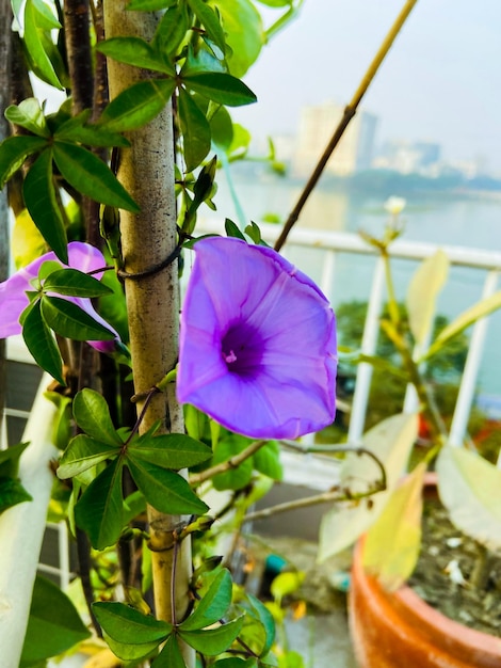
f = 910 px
Which is the more faraway one, the green leaf at x=362, y=480 or the morning glory flower at x=256, y=342?
=> The green leaf is more distant.
For this image, determine the depth of the vertical bamboo stake at x=152, y=288. Report lengths in cm.
=> 36.0 cm, roughly.
Does the morning glory flower at x=256, y=342 stretch wider than 4.7 cm?
=> Yes.
How wide is the green leaf at x=362, y=480, for grasping purposes, in cm?
=> It's about 4.8 cm across.
